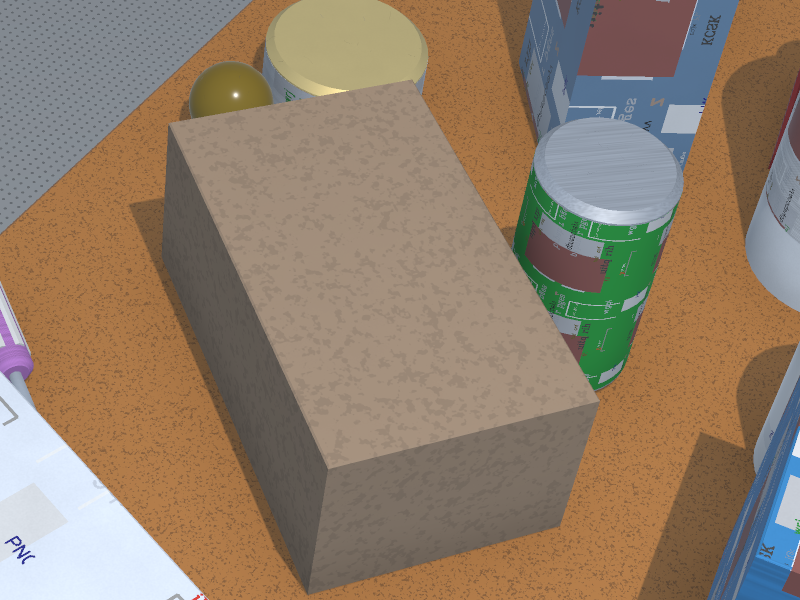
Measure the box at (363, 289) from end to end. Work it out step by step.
True span ≈ 22.0 cm
Edge pixels: (283, 103), (475, 548)
Span in the image = sqrt((475 - 283)^2 + (548 - 103)^2) = 485 px
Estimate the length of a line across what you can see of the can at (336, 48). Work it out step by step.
True span ≈ 8.5 cm
Edge pixels: (264, 53), (425, 43)
Span in the image = sqrt((425 - 264)^2 + (53 - 43)^2) = 161 px
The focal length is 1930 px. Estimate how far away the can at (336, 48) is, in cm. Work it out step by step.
Depth = focal length * true span / span in the image = 1930 * 8.5 / 161 = 101.9 cm
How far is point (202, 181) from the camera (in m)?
0.842
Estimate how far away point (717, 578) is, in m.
0.812
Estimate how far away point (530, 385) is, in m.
0.787
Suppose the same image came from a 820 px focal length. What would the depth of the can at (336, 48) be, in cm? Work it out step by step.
Depth = focal length * true span / span in the image = 820 * 8.5 / 161 = 43.3 cm
